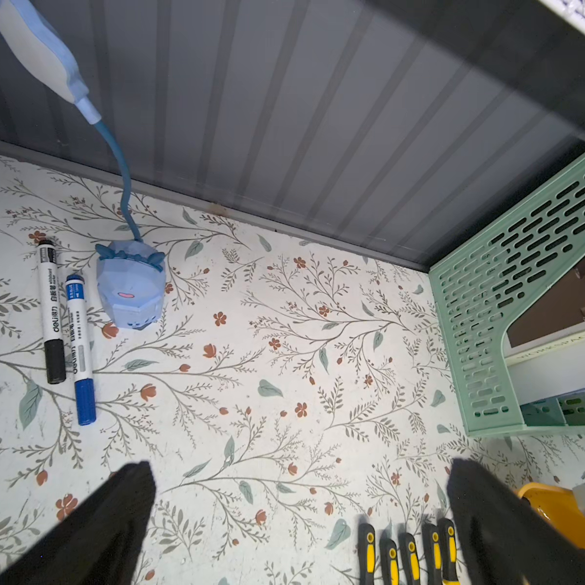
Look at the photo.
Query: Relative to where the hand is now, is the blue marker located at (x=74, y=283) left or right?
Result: left
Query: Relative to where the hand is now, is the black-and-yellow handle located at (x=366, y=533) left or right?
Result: right
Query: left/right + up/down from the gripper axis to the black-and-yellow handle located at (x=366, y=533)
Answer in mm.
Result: right: 75 mm; down: 283 mm
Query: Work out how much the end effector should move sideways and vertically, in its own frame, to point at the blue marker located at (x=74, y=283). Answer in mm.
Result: left: 225 mm; down: 55 mm
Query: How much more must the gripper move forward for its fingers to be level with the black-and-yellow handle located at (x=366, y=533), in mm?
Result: around 140 mm
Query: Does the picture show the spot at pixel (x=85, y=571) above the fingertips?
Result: no
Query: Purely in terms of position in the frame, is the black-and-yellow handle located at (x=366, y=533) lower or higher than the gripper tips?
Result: lower
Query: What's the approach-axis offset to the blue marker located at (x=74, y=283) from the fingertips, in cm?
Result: around 24.0 cm
